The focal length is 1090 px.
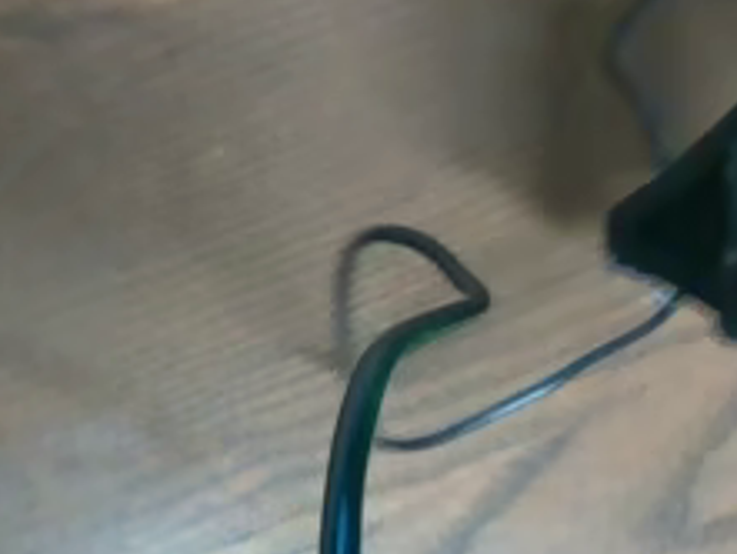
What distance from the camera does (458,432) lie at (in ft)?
1.15

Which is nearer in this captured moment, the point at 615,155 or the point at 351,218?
the point at 351,218

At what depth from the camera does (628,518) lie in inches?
14.13

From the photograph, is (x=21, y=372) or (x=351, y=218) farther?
(x=351, y=218)

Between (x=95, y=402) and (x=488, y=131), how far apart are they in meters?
0.16

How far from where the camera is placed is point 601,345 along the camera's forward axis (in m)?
0.37

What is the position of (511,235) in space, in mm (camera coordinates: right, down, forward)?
(48, -14, 368)

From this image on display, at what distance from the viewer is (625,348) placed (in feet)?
1.22

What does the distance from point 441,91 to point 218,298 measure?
106 millimetres

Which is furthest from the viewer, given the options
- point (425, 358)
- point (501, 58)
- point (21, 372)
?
point (501, 58)

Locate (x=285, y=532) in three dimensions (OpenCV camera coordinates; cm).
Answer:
(-2.5, 7.8, 32.8)

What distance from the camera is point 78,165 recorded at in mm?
334

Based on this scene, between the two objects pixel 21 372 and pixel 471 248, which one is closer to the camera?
pixel 21 372

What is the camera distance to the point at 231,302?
1.109ft

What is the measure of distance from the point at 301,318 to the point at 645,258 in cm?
10.6

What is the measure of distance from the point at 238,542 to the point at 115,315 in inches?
3.07

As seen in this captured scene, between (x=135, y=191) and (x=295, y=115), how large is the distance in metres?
0.06

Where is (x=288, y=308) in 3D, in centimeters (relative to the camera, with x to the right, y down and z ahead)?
(-2.5, 1.0, 34.3)

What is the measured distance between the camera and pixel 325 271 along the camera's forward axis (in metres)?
0.35

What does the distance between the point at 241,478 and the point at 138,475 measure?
1.22 inches

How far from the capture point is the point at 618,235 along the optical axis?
0.33 meters

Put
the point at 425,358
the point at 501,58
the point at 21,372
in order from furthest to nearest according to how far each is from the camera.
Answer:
the point at 501,58
the point at 425,358
the point at 21,372

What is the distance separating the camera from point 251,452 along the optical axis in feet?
1.08
